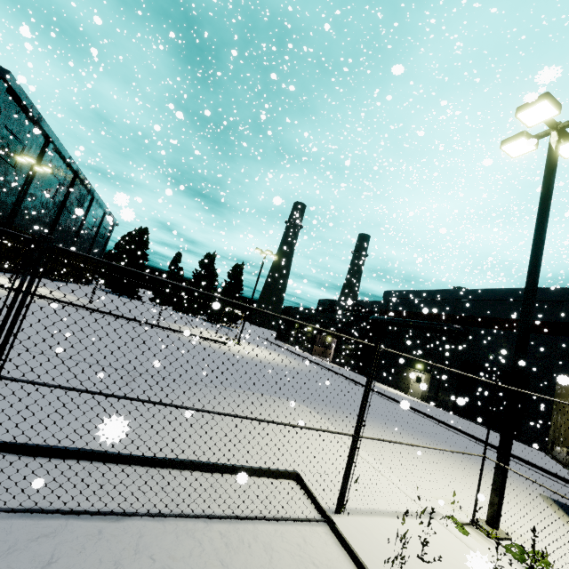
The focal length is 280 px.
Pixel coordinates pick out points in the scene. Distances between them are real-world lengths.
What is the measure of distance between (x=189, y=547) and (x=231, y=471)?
191 cm

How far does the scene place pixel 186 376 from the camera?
11555 millimetres

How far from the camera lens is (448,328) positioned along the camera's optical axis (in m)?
25.5

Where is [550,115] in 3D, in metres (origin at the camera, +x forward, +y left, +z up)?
(7.14, -6.68, 4.25)

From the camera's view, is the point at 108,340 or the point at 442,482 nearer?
the point at 442,482

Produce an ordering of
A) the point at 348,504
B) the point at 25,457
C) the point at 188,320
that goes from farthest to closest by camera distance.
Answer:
the point at 188,320 → the point at 348,504 → the point at 25,457

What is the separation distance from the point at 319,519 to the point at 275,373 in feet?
46.3

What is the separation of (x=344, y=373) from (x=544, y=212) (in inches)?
987

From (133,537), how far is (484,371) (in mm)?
27201

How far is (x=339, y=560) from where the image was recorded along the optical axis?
3.95 meters

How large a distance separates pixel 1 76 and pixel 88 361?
27615 millimetres

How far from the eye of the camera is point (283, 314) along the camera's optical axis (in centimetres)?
6400

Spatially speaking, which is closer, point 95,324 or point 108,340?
point 108,340

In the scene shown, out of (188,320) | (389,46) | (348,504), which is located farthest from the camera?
(188,320)

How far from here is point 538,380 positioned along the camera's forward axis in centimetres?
1964

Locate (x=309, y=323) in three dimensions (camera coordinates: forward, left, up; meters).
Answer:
(51.31, -4.57, -6.98)

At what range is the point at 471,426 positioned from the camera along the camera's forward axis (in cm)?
1930

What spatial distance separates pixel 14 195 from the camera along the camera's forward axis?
1163 inches

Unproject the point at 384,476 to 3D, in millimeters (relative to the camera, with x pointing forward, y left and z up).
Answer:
(6852, -2409, -4614)

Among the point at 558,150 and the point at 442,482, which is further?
the point at 442,482

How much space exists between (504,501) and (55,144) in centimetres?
4529

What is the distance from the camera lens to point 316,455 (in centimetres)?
689

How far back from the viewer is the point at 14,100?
2497 cm
